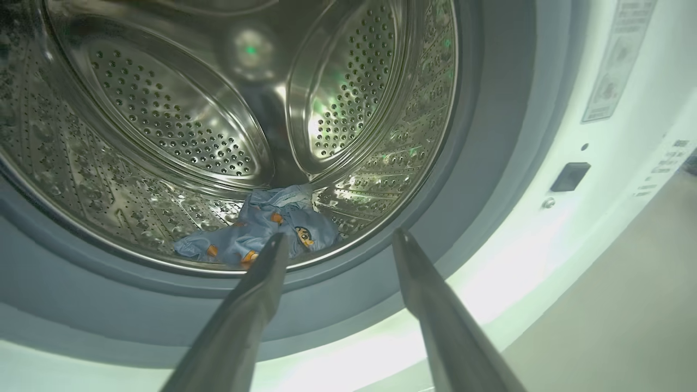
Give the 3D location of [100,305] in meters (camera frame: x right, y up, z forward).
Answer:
(-0.162, -0.063, 0.168)

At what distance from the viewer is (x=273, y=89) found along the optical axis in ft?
1.351

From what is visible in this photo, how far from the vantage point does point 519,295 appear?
0.817 feet

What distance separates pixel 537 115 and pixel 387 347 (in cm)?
22.4

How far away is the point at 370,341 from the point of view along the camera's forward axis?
0.240 meters

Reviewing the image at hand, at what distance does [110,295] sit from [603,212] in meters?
0.364

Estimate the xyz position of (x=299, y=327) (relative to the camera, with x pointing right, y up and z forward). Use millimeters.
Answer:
(-41, -99, 224)

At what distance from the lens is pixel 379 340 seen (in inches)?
9.58

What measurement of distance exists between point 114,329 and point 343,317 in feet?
0.521

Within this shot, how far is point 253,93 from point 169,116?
0.434 ft

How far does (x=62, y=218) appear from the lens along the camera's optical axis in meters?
0.174

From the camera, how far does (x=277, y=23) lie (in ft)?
1.144

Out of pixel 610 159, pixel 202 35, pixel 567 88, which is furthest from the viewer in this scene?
pixel 202 35

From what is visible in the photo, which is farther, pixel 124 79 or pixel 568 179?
pixel 124 79

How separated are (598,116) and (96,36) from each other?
20.06 inches

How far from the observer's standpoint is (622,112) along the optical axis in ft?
0.476

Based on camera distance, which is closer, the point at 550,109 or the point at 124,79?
the point at 550,109

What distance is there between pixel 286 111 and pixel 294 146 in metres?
0.056

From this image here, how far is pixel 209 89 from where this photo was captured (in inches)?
15.84

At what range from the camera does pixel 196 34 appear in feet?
1.147

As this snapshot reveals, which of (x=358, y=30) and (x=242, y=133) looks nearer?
(x=358, y=30)

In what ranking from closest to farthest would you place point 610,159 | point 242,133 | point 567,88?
point 567,88
point 610,159
point 242,133

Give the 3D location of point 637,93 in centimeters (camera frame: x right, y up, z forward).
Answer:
(16.0, 6.5, 13.8)
